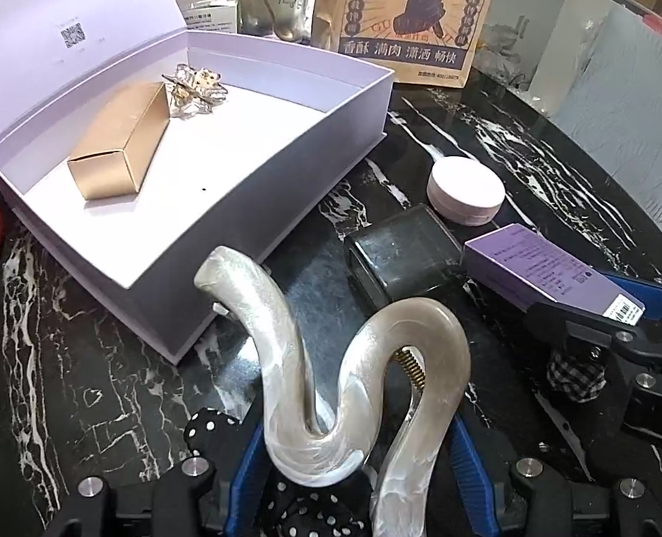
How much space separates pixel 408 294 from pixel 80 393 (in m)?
0.164

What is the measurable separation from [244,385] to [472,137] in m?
0.269

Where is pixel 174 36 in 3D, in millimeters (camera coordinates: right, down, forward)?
(-151, -222, 276)

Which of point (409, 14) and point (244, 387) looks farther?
point (409, 14)

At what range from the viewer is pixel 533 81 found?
4.724ft

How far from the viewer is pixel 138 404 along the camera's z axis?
0.468ft

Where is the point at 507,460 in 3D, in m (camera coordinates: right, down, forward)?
(0.042, 0.046, 0.072)

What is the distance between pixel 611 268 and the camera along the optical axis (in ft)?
0.702

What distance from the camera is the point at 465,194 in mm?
209

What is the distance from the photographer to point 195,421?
130 millimetres

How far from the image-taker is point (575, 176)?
0.915 ft

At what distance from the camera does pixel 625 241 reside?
235 mm

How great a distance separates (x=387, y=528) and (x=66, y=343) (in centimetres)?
17.7

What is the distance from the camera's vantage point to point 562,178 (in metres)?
0.274

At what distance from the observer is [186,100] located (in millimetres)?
267

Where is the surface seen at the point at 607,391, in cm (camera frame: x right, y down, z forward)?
(15.6, 6.7, 15.7)

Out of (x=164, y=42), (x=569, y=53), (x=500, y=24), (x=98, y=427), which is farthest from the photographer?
(x=500, y=24)

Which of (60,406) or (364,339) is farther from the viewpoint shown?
(60,406)

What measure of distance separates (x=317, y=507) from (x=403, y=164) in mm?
222

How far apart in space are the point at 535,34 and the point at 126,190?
2271 mm

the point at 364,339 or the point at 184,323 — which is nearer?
the point at 364,339

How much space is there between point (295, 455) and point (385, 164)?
8.39 inches

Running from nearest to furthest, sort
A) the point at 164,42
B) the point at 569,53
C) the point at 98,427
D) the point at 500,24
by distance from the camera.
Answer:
1. the point at 98,427
2. the point at 164,42
3. the point at 569,53
4. the point at 500,24
